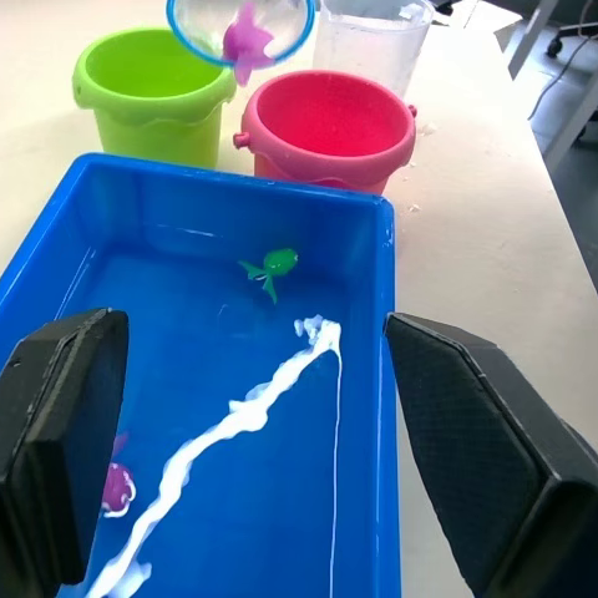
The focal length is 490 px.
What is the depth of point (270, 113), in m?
0.330
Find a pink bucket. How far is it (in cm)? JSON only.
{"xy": [322, 127], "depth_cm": 35.5}
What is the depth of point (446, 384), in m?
0.073
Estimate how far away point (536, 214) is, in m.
0.403
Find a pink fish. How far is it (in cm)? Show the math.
Pixel: (247, 40)
Endpoints: (224, 56), (266, 31)
Size in pixels = sqrt((266 - 224)**2 + (56 - 31)**2) = 49 px
Actual size ~ 2.8 cm
Depth = focal length * actual size / size in pixels = 490 * 2.8 / 49 = 28.0 cm
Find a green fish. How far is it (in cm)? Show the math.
Pixel: (280, 261)
Endpoints: (260, 279), (289, 248)
Size in pixels = sqrt((289 - 260)**2 + (279 - 248)**2) = 42 px
Actual size ~ 2.8 cm
Depth = focal length * actual size / size in pixels = 490 * 2.8 / 42 = 32.7 cm
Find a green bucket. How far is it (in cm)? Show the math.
Pixel: (156, 111)
Endpoints: (72, 80), (221, 104)
Size in pixels = sqrt((221 - 72)**2 + (104 - 80)**2) = 151 px
Actual size ~ 9.7 cm
Depth = focal length * actual size / size in pixels = 490 * 9.7 / 151 = 31.5 cm
